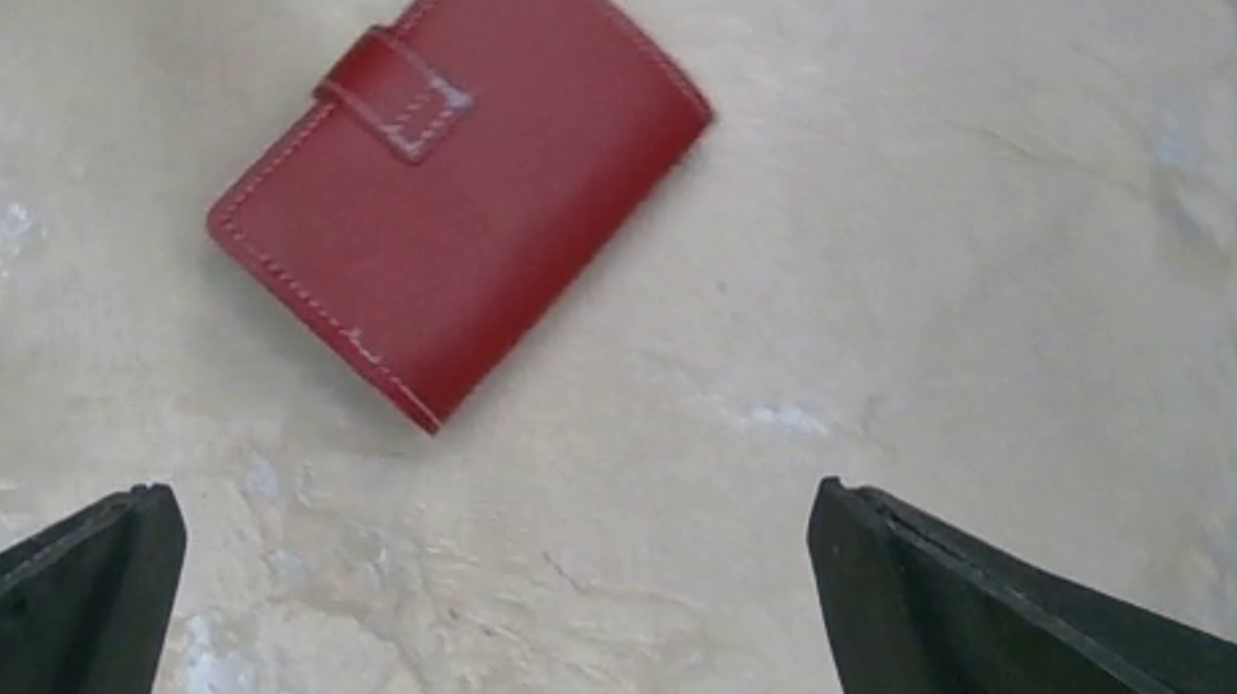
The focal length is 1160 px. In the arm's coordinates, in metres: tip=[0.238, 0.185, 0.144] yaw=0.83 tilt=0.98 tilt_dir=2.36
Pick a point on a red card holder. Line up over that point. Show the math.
Red card holder: at (501, 123)
Where the gripper would land: (459, 545)
Gap right in the image ≈ 0.008 m
Gap up in the image ≈ 0.094 m
Image right, in the arm's axes = (cos(yaw), sin(yaw)) = (cos(0.83), sin(0.83)) = (0.675, 0.738)
Image up, in the arm's axes = (-sin(yaw), cos(yaw)) = (-0.738, 0.675)
Move = gap right × image right + gap up × image up = 0.008 × (0.675, 0.738) + 0.094 × (-0.738, 0.675) = (-0.064, 0.069) m
New position = tip + move = (0.238, 0.185) + (-0.064, 0.069) = (0.174, 0.254) m
Distance to move = √((-0.064)² + 0.069²) = 0.094 m
Lined up already (within 0.02 m)? 0.094 ≥ 0.02, so no
